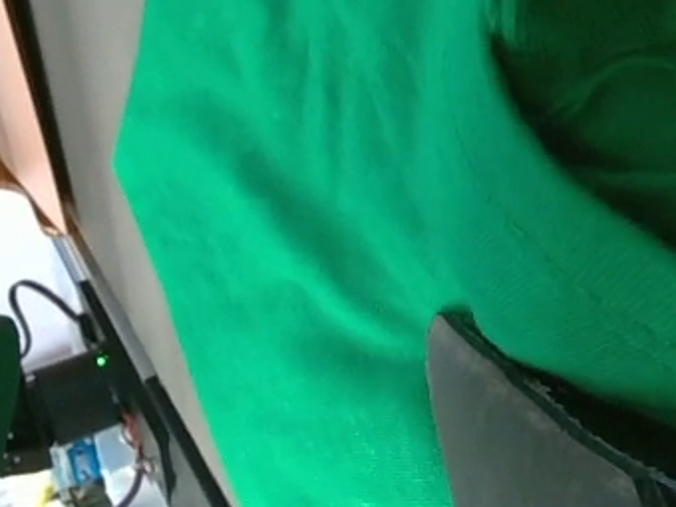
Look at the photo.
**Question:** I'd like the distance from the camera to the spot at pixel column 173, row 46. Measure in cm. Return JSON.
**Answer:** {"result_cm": 19}

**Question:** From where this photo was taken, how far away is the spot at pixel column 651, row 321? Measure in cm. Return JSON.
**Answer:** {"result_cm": 9}

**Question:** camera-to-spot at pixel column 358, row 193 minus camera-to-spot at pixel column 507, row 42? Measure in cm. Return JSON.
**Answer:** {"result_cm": 6}

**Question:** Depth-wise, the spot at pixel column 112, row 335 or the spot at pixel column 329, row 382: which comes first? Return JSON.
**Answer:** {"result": "spot at pixel column 329, row 382"}

